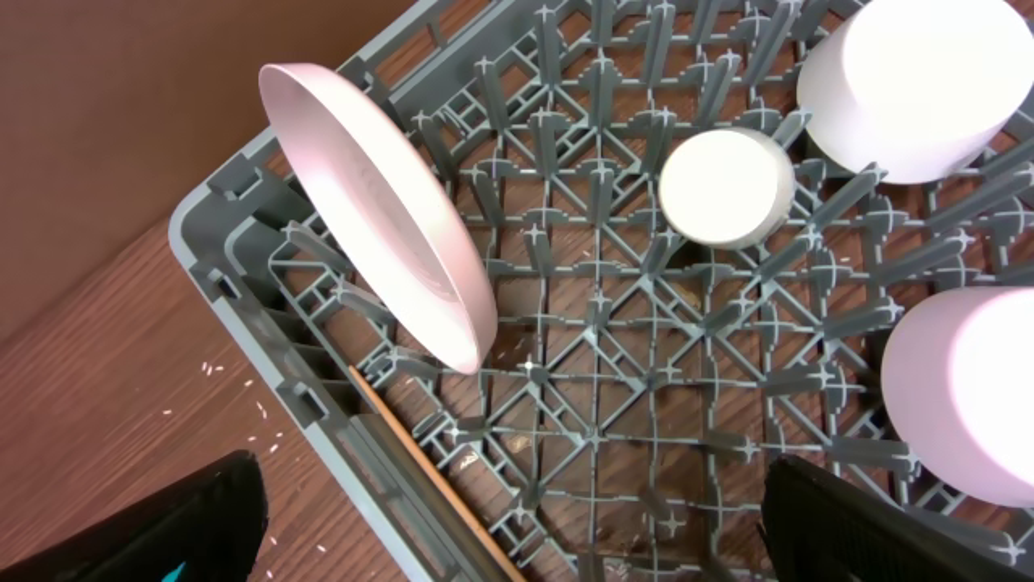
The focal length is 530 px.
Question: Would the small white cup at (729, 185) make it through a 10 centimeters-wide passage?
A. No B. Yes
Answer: B

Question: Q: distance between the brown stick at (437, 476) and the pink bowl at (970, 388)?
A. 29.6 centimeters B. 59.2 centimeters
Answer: A

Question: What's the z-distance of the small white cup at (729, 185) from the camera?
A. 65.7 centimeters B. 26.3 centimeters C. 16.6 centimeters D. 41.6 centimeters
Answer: B

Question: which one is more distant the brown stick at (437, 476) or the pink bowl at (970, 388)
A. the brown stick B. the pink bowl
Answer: A

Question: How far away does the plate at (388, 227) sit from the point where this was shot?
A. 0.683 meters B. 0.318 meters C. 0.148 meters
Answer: B

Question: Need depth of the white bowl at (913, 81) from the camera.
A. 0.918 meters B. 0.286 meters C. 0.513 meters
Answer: B

